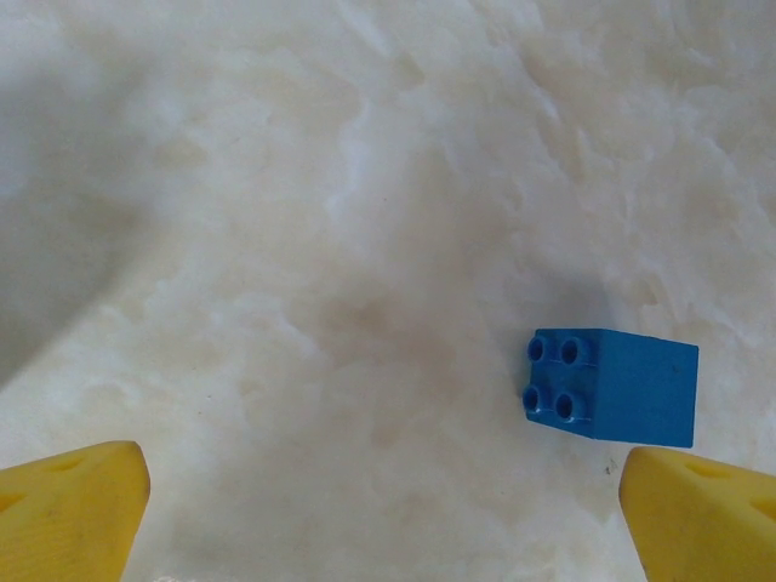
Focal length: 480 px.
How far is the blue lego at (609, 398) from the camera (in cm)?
13.7
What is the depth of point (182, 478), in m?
0.129
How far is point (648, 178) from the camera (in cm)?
18.8
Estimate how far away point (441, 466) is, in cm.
15.2
